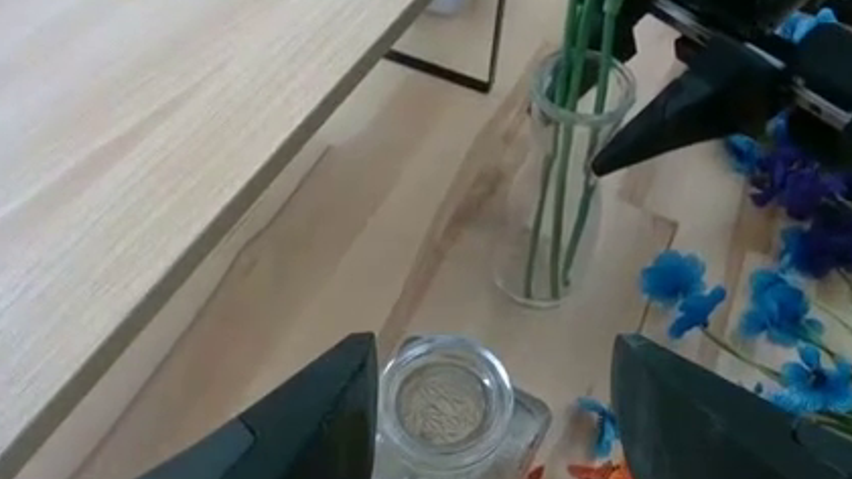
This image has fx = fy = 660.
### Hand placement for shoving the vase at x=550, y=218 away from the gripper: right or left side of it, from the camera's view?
Left

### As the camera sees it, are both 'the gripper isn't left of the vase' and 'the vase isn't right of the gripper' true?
No

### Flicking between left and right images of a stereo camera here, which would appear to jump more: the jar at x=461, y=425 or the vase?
The jar

